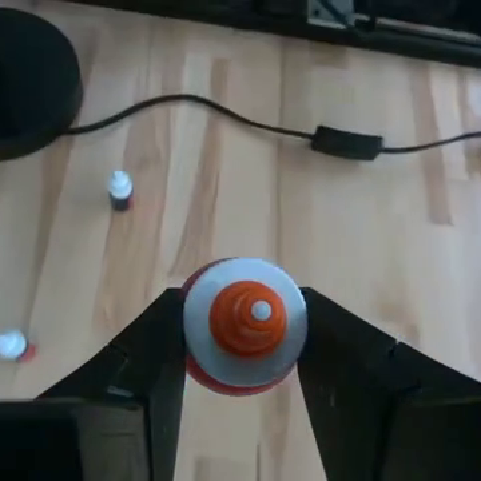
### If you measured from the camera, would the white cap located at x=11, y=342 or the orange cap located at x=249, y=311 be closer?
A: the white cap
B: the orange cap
B

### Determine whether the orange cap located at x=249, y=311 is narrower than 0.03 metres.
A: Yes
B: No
A

